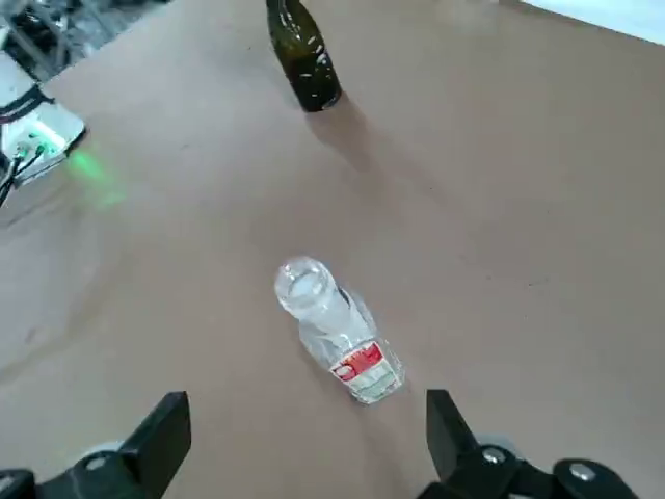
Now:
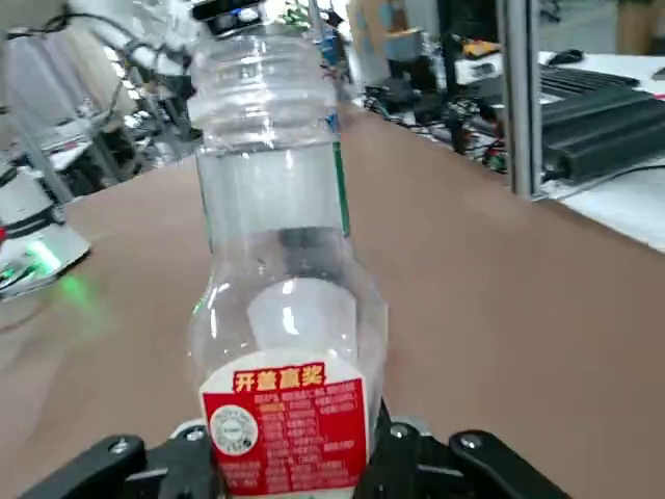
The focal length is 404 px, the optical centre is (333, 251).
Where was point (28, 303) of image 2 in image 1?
[51, 179]
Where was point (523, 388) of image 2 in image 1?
[491, 139]
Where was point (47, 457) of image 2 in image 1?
[144, 263]
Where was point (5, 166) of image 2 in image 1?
out of view
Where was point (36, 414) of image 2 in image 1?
[117, 244]
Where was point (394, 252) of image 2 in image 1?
[379, 69]
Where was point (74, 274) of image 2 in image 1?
[80, 151]
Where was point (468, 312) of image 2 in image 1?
[447, 100]
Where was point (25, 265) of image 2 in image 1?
[34, 145]
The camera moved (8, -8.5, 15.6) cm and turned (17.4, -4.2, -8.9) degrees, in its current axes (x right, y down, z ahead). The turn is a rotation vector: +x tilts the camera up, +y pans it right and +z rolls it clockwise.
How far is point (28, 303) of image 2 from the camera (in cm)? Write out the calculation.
Same point in image 1: (51, 179)
Lens distortion: small
Without the rotation = (51, 179) rotated by (-17.4, 4.2, 8.9) degrees = (103, 265)
Disparity in x = 103 − 28 = 75 px
Pixels from centre = 103 − 333 = -230 px
Depth = (focal length × move right − pixels from centre × move ahead) / disparity = (404 × 8 − (-230) × 15.6) / 75 = (3232 − (-3588)) / 75 = 6820 / 75 = 90.9 cm
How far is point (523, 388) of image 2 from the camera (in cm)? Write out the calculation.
Same point in image 1: (491, 139)
Lens distortion: small
Without the rotation = (491, 139) rotated by (-17.4, 4.2, 8.9) degrees = (527, 290)
Disparity in y = 290 − 388 = -98 px
Pixels from centre = 290 − 251 = 39 px
Depth = (focal length × move down − pixels from centre × move ahead) / disparity = (404 × (-8.5) − 39 × 15.6) / (-98) = (-3434 − 608.4) / (-98) = -4042.4 / (-98) = 41.2 cm
